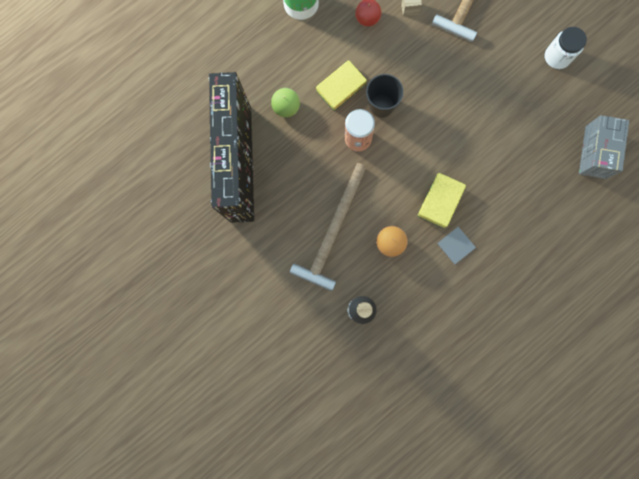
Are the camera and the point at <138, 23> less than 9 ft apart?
Yep
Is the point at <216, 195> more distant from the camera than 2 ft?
Yep
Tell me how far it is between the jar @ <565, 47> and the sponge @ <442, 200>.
1.5 ft
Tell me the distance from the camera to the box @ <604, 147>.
4.3 ft
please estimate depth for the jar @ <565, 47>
4.3 ft
